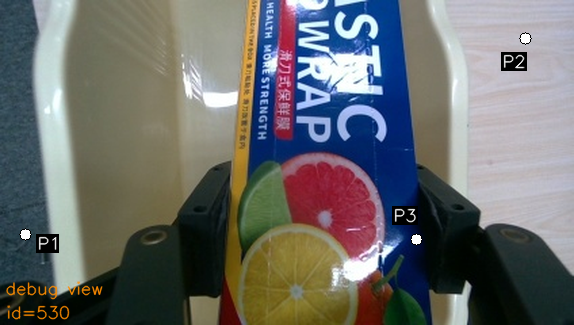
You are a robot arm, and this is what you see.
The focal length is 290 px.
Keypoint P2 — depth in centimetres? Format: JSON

{"result_cm": 30.4}

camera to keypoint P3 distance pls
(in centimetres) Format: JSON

{"result_cm": 8.1}

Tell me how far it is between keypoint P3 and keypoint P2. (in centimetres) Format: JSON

{"result_cm": 34.3}

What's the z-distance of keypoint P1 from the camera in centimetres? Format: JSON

{"result_cm": 85.8}

